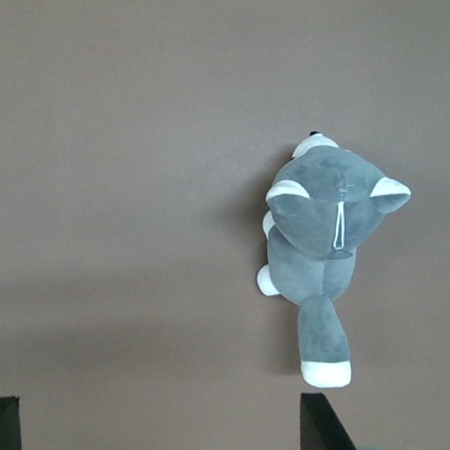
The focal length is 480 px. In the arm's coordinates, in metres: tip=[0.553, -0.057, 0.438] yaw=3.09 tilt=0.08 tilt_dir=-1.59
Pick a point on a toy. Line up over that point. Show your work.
Toy: at (329, 199)
Where the gripper would land: (181, 262)
Gap right in the image ~ 0.145 m
Gap up in the image ~ 0.076 m
Image right, in the arm's axes = (cos(yaw), sin(yaw)) = (cos(3.09), sin(3.09)) = (-0.999, 0.052)
Image up, in the arm's axes = (-sin(yaw), cos(yaw)) = (-0.052, -0.999)
Move = gap right * image right + gap up * image up = 0.145 * (-0.999, 0.052) + 0.076 * (-0.052, -0.999) = (-0.149, -0.068) m
Goal = tip + move = (0.553, -0.057) + (-0.149, -0.068) = (0.404, -0.125) m
Length of the move = sqrt((-0.149)**2 + (-0.068)**2) = 0.164 m
Lined up before the move (within 0.02 m)? 0.164 >= 0.02, so no
